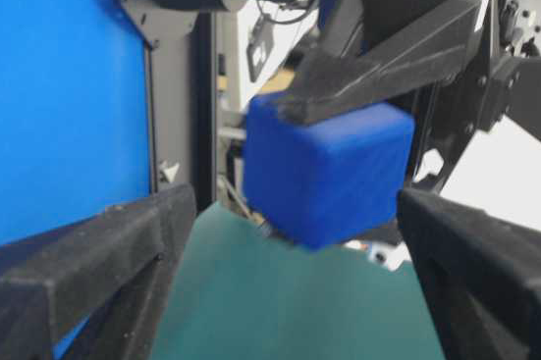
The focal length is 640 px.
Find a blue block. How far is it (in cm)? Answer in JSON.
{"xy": [325, 180], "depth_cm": 17.9}
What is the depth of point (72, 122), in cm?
53.1
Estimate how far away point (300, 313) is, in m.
0.719
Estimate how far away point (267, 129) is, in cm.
19.0
